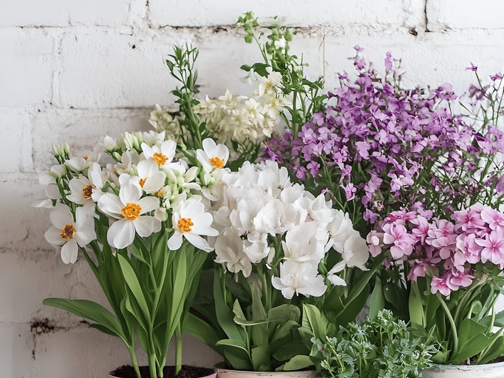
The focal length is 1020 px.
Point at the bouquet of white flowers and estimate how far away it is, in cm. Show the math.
Location: (136, 234)
Edges: (127, 134), (150, 377)
Apparent size = √((150 − 127)² + (377 − 134)²) = 244 px
Real size ≈ 25.7 cm
Distance = focal length × real size / apparent size = 1020 × 25.7 / 244 = 107.4 cm
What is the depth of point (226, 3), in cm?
126.4
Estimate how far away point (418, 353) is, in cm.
104.2
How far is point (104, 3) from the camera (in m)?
1.263
